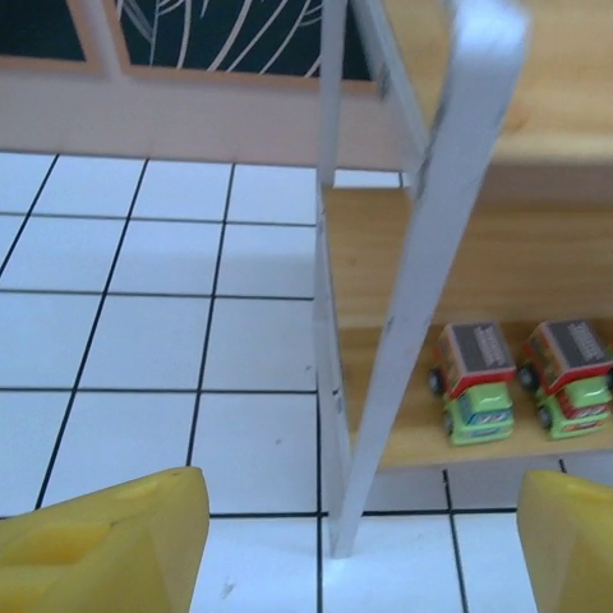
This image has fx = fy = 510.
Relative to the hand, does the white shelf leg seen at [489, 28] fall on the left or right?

Right.

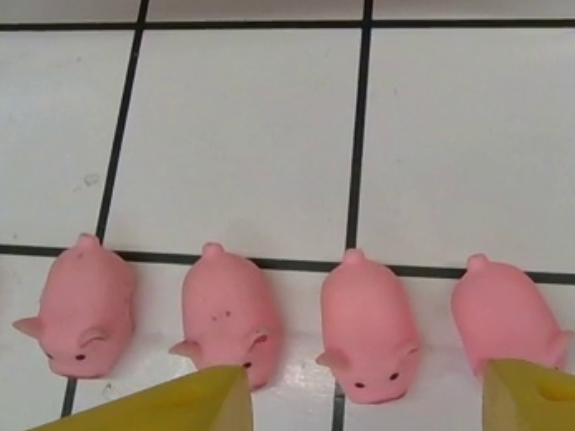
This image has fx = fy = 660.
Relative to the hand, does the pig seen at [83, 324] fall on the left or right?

Left.

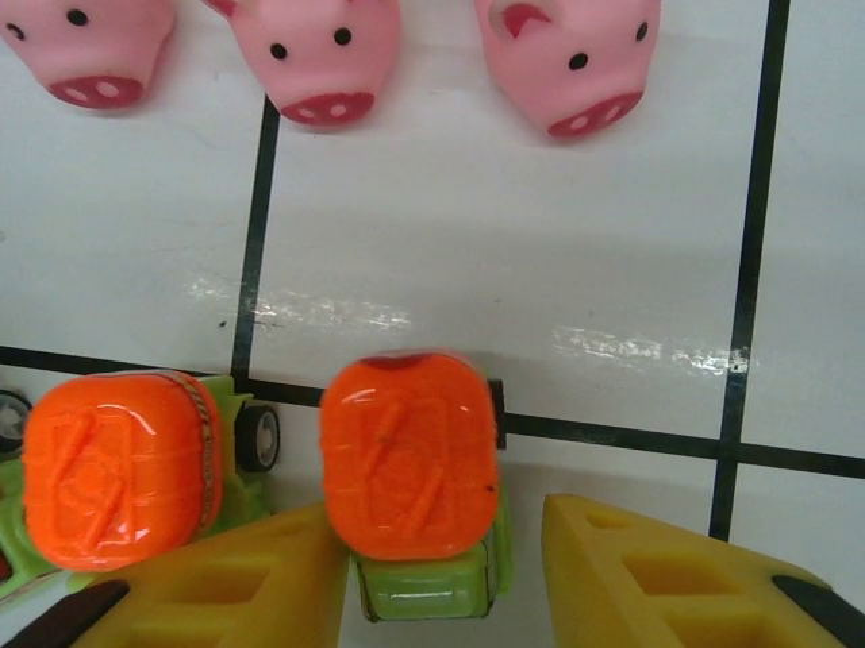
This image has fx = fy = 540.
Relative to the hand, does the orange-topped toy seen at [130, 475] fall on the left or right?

Left.

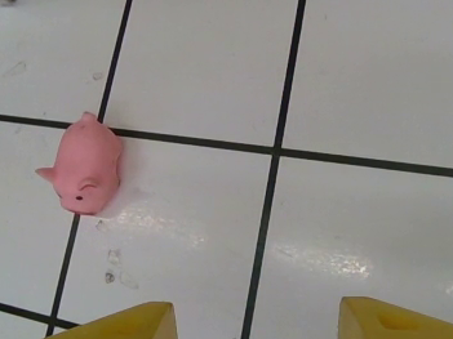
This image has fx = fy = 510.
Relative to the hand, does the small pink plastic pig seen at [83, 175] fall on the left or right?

Left.

